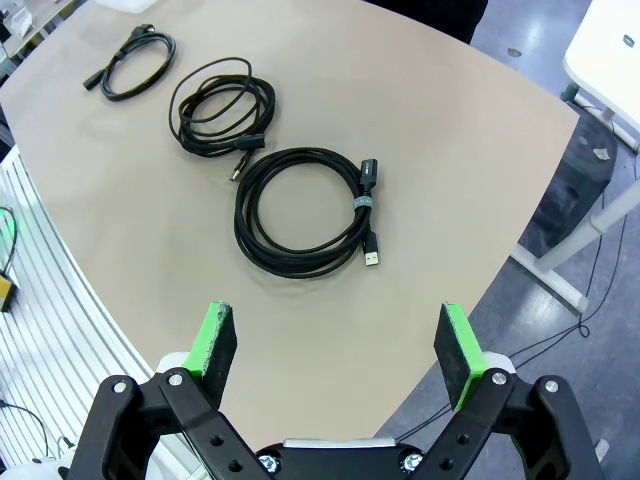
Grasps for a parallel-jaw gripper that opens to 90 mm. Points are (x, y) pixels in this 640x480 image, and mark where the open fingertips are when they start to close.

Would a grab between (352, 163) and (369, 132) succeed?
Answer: No

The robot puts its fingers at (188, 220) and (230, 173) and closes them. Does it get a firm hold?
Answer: No

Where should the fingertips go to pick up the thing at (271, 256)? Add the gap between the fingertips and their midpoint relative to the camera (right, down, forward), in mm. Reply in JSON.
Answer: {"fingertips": [[230, 212], [269, 211]], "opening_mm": 46, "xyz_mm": [-80, -40, 393]}

